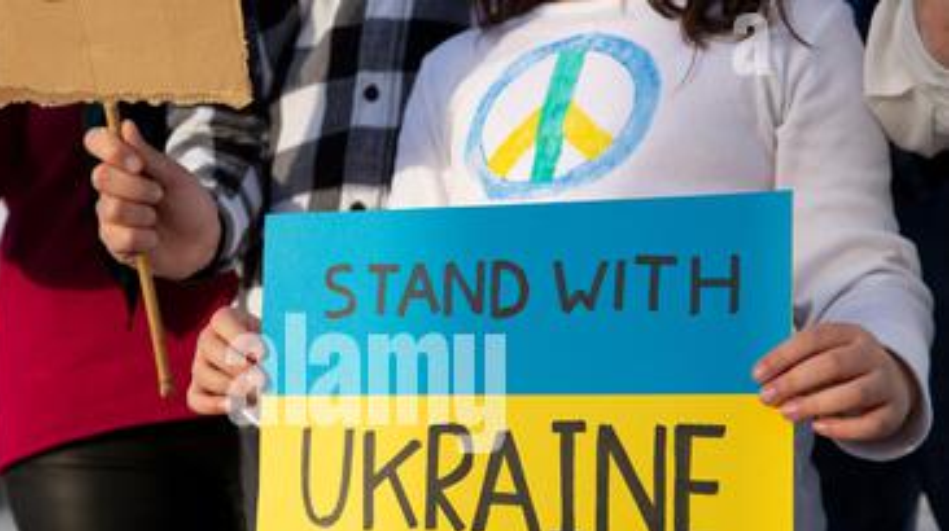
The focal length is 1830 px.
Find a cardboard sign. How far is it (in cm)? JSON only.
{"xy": [532, 402], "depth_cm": 133.1}
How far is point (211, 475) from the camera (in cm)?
177.4
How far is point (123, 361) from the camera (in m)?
1.727
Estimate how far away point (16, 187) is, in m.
1.786
